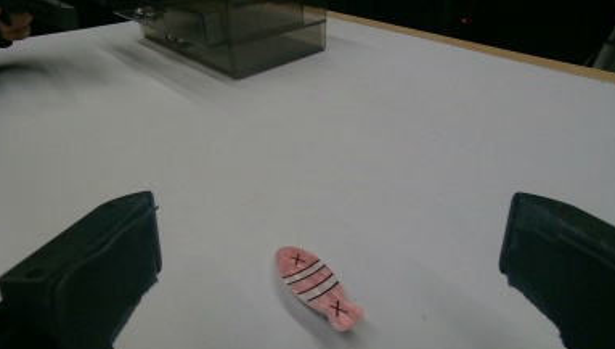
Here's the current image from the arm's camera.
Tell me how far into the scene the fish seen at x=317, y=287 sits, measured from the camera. 6.0 inches from the camera.
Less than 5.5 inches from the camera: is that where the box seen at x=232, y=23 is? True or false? False.
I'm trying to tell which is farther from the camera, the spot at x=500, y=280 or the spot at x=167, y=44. The spot at x=167, y=44, by depth.
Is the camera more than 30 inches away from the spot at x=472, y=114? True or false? False.
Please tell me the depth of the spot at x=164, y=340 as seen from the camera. That's 5.5 inches.
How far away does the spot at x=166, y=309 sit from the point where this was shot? Somewhere near 5.9 inches.
